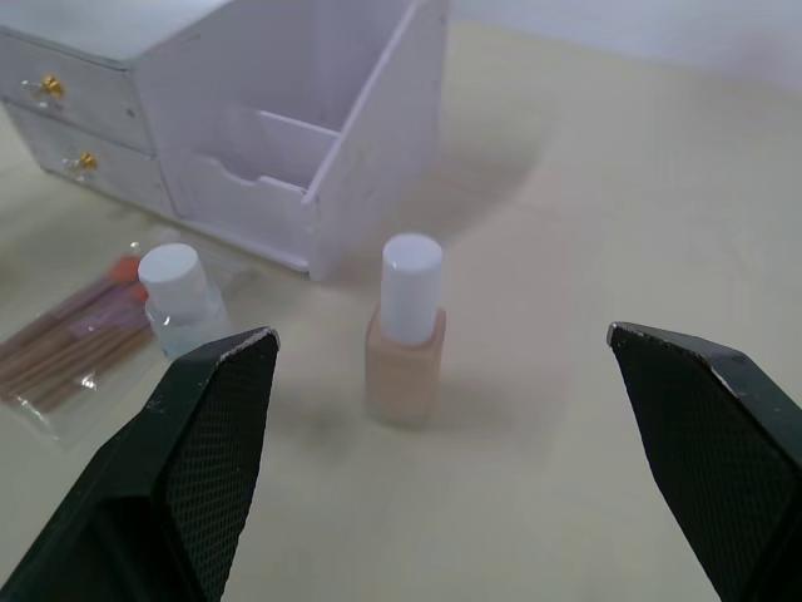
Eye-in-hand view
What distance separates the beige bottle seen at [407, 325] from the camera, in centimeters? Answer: 20.4 centimeters
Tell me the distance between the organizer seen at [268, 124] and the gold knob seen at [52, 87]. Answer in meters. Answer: 0.136 meters
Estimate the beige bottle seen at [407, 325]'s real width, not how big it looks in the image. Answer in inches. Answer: 1.3 inches
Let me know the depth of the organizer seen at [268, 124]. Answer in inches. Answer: 13.1 inches
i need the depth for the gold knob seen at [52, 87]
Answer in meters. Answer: 0.310 meters
